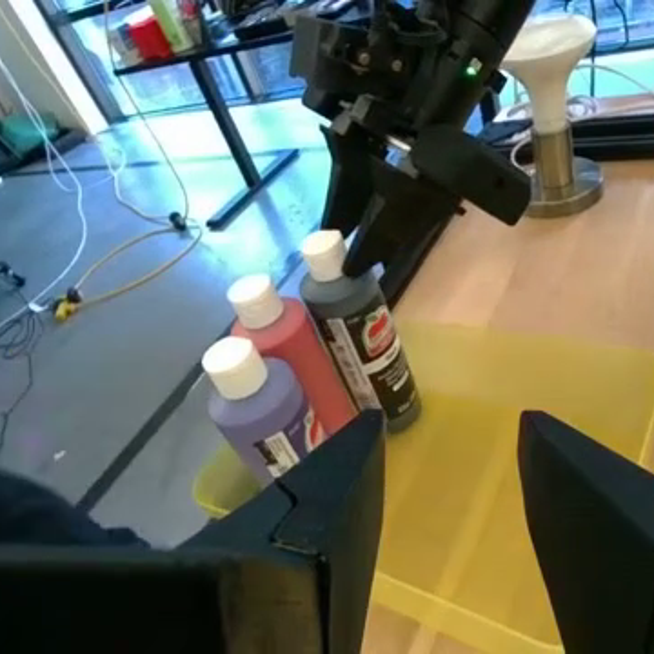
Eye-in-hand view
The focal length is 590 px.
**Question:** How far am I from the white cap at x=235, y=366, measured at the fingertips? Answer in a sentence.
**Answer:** That's about 20.5 cm.

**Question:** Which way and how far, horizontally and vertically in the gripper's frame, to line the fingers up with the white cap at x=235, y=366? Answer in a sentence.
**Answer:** Shift 9.1 cm to the left and 6.0 cm down.

